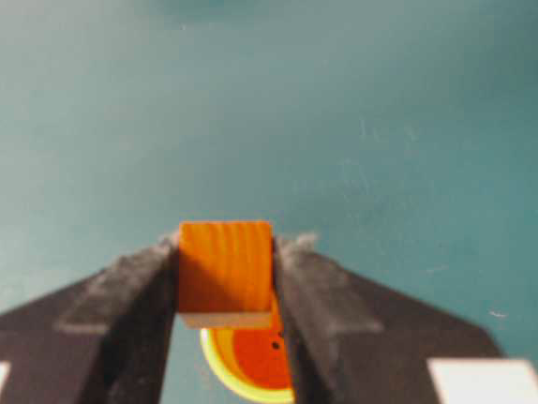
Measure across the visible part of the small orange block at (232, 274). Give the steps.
True span ≈ 2.1 cm
Opposite edges: (179, 274), (272, 274)
Span in the image = 272 - 179 = 93 px
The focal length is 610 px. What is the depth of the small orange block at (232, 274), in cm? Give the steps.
Depth = focal length * true span / span in the image = 610 * 2.1 / 93 = 13.8 cm
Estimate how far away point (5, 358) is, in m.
0.09
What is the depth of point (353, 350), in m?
0.09
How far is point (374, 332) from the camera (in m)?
0.09
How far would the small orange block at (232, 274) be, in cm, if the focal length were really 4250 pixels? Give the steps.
Depth = focal length * true span / span in the image = 4250 * 2.1 / 93 = 96.0 cm
